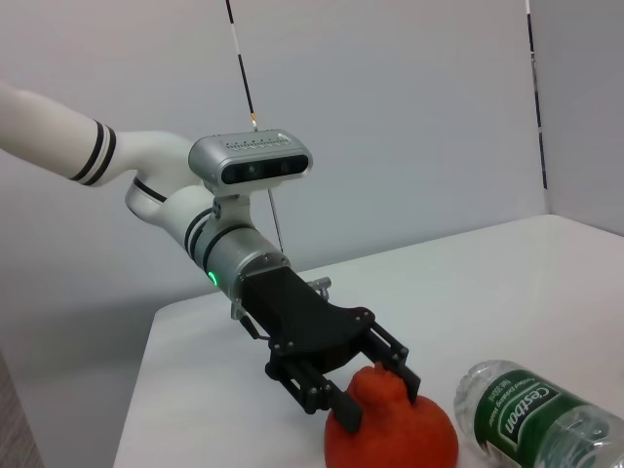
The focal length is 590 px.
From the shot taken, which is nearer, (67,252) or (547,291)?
(547,291)

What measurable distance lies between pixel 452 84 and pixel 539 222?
0.771ft

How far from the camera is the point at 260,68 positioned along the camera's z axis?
0.796 meters

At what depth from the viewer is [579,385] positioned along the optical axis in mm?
450

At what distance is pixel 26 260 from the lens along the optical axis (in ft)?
2.622

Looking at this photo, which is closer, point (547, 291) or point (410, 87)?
point (547, 291)

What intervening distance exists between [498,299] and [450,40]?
0.382 metres

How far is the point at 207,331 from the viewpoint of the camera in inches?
27.47

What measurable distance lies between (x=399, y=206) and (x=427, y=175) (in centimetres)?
5.9

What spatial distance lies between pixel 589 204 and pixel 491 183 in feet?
0.450

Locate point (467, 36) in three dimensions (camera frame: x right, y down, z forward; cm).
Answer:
(20.4, -27.2, 81.3)

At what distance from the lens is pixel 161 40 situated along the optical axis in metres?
0.770

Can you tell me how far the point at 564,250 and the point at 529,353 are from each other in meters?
0.269

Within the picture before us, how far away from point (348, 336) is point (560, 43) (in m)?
0.568

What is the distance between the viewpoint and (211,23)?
772 millimetres

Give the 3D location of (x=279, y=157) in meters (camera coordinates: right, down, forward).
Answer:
(-0.028, -0.057, 0.426)

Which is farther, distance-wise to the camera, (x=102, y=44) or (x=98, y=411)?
(x=98, y=411)

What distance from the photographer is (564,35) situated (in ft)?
2.466

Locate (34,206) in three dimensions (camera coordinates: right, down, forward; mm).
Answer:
(-373, -39, 784)

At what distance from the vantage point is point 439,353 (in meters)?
0.540

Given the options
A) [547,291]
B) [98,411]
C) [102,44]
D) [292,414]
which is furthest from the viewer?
[98,411]

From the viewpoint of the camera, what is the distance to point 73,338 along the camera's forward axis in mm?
833

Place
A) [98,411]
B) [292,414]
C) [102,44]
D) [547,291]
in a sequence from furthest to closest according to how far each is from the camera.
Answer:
[98,411] → [102,44] → [547,291] → [292,414]
